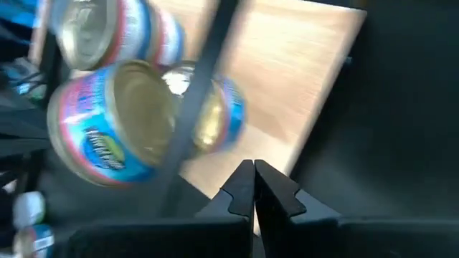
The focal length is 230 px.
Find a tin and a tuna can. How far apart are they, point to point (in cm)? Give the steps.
Tin: pixel (34, 239), depth ≈ 49.9 cm
Tuna can: pixel (112, 108), depth ≈ 13.3 cm
Offset in the image plane ≈ 43.9 cm
Depth offset = 49.9 − 13.3 = 36.6 cm
Distance = √(offset in the image plane² + depth offset²) = √(43.9² + 36.6²) = 57.2 cm
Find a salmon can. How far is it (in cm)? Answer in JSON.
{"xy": [115, 31], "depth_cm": 19.1}
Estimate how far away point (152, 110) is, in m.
0.151
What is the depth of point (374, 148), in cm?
19.5
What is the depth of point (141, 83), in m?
0.150
